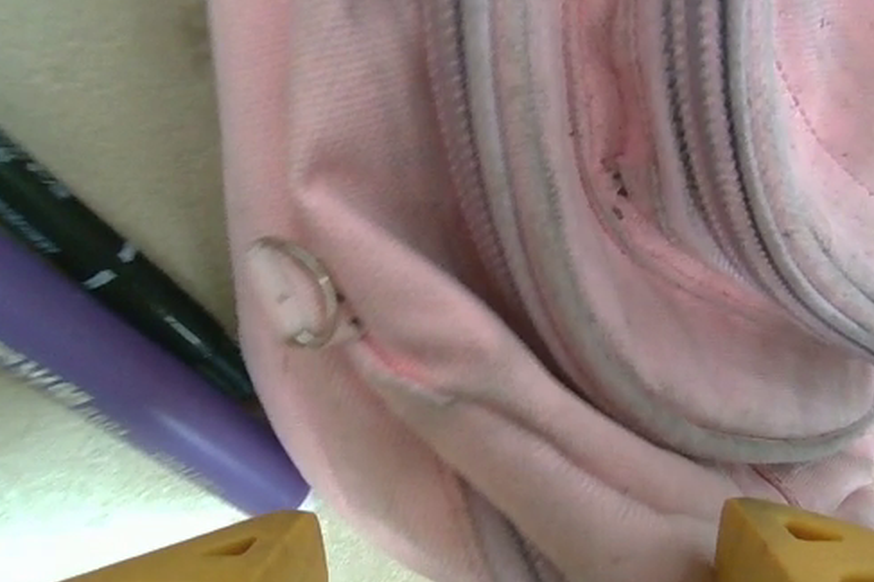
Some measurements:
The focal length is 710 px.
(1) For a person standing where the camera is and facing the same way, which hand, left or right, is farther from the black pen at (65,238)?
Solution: right
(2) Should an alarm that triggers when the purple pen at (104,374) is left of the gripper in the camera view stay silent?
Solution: no
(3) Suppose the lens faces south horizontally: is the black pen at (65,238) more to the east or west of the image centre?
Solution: east
